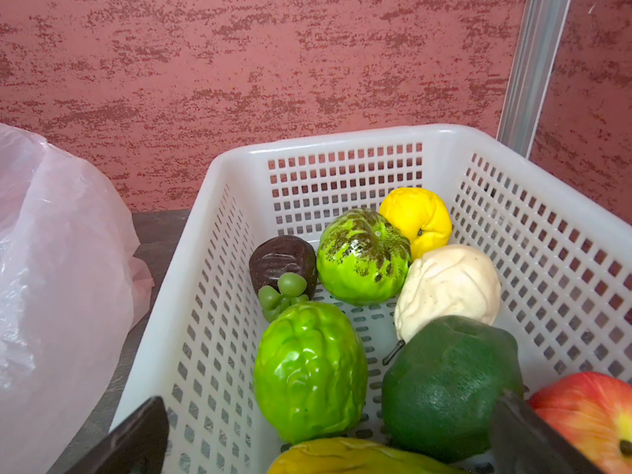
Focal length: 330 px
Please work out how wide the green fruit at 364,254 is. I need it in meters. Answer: approximately 0.071m
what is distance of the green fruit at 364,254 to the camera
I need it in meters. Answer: approximately 0.244m
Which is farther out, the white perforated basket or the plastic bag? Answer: the white perforated basket
